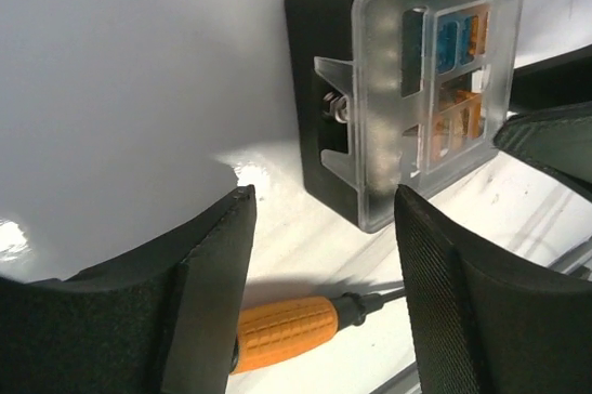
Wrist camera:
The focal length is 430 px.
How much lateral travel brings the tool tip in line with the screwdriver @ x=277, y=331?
Left: 0.5 inches.
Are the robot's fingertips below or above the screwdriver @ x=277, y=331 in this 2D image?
Above.
